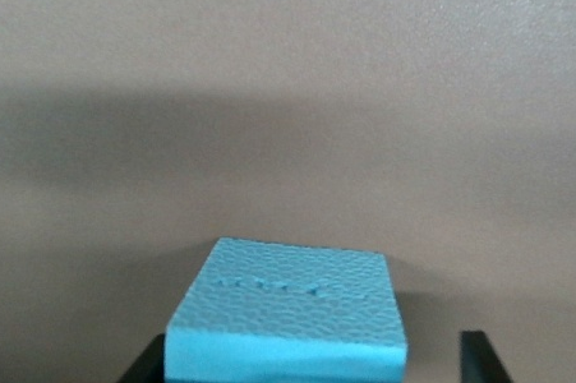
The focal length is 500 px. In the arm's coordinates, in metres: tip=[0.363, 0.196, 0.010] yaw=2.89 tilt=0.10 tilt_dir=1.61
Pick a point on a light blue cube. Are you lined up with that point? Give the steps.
Light blue cube: at (281, 344)
Going straight down, the gripper lands at: (323, 341)
Offset right in the image ~ -0.009 m
Offset up in the image ~ 0.026 m
Image right, in the arm's axes = (cos(yaw), sin(yaw)) = (cos(2.89), sin(2.89)) = (-0.969, 0.249)
Image up, in the arm's axes = (-sin(yaw), cos(yaw)) = (-0.249, -0.969)
Move = offset right * image right + offset up * image up = -0.009 * (-0.969, 0.249) + 0.026 * (-0.249, -0.969) = (0.002, -0.027) m
Goal = tip + move = (0.363, 0.196) + (0.002, -0.027) = (0.365, 0.169) m
Length of the move = sqrt(0.002**2 + (-0.027)**2) = 0.027 m
Lined up (within 0.02 m)? 0.027 >= 0.02, so no
